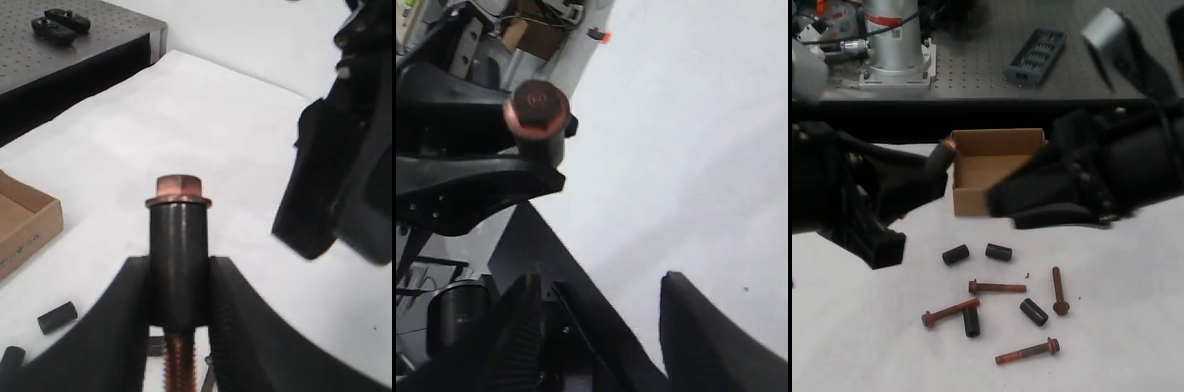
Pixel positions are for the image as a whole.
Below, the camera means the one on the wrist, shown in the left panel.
Operator: I'd like the distance from the camera to the bolt at (x=179, y=190). In inches, please. Reply in plain English.
Robot: 4.6 inches.
Operator: Please tell me the depth of the spot at pixel (x=368, y=167) as seen from the camera. In inches, please. Reply in plain English.
Robot: The spot at pixel (x=368, y=167) sits about 6.3 inches away.
Operator: Looking at this photo, what's the depth of the spot at pixel (x=325, y=339) in inches? Reply in plain English.
Robot: Around 16.4 inches.
Operator: I'd like the distance from the camera to the spot at pixel (x=149, y=284). In inches, please. Reply in plain English.
Robot: 4.2 inches or so.
Operator: what is distance of the spot at pixel (x=66, y=201) to the camera
In inches, please. Reply in plain English.
Robot: Maybe 19.9 inches.
Operator: Along the viewing direction, how far away is the spot at pixel (x=175, y=245) in inches? Reply in plain English.
Robot: The spot at pixel (x=175, y=245) sits about 4.4 inches away.
Operator: Measure how far the spot at pixel (x=175, y=245) and the bolt at (x=179, y=190) are from each other. In inches, please. Reply in plain English.
Robot: Looks like 0.6 inches.
